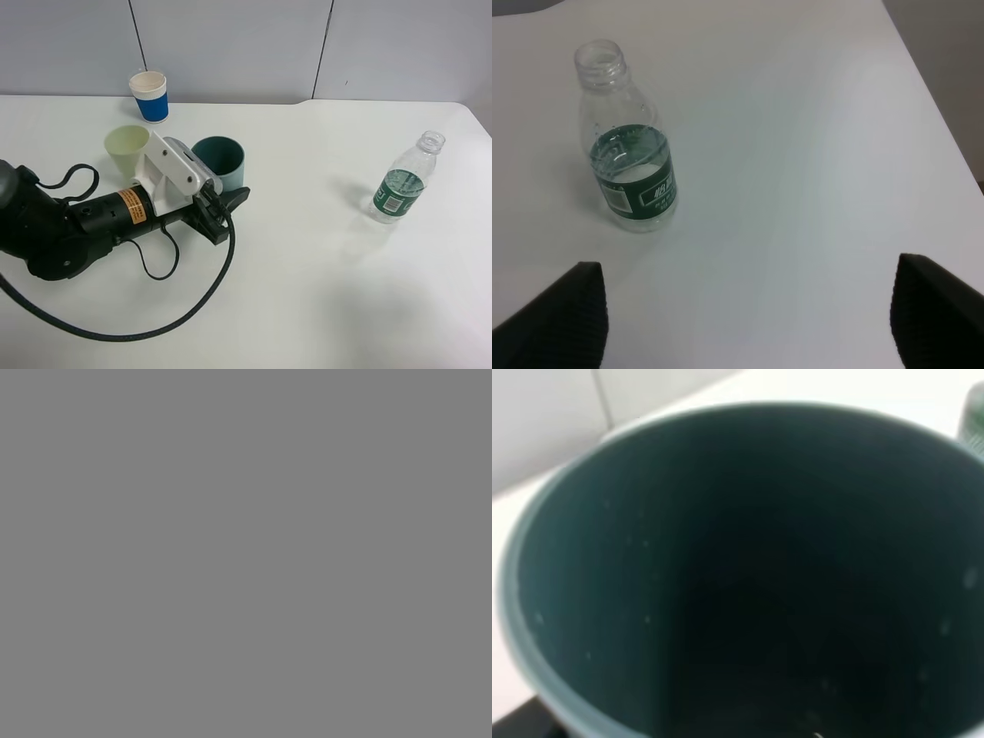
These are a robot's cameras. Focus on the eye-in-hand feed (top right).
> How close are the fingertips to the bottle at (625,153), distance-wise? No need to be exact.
approx. 9in
